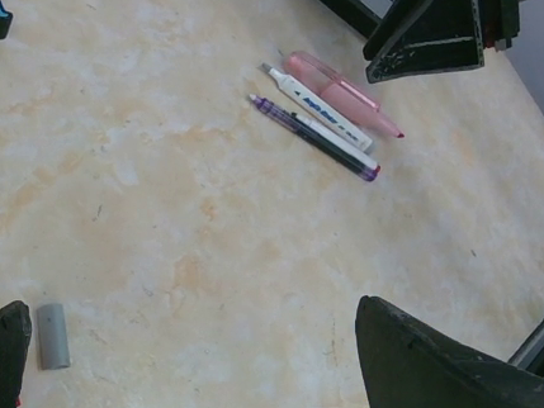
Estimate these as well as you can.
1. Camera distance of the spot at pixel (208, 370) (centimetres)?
29.5 centimetres
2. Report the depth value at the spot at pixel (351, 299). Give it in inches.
15.1 inches
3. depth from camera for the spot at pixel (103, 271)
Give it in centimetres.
28.0 centimetres
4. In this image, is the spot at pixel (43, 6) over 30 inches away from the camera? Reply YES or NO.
NO
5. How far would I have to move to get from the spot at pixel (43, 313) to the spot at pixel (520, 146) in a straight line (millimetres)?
548 millimetres
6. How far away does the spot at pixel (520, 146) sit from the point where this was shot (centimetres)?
63.3 centimetres
